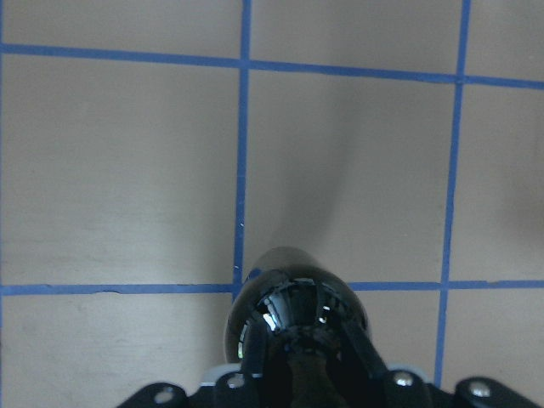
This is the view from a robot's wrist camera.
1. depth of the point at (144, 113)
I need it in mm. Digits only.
401
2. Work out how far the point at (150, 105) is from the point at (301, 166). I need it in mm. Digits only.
168
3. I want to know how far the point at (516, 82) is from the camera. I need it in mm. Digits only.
455
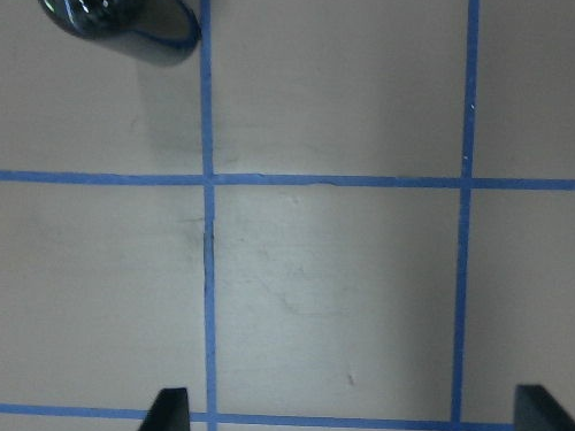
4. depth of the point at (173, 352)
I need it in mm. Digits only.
531
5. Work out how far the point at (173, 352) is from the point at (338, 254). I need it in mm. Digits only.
190
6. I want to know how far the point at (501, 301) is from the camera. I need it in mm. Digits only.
496
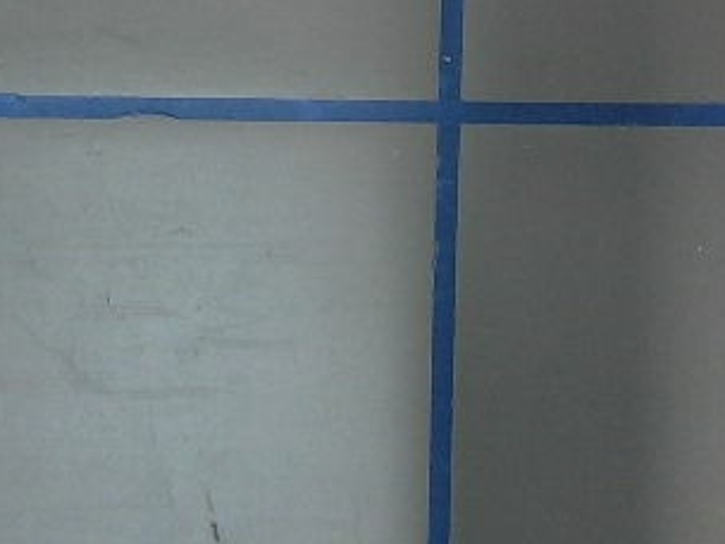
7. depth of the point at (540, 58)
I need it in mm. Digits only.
476
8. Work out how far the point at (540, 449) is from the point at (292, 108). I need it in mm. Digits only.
190
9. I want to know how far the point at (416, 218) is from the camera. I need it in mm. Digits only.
489
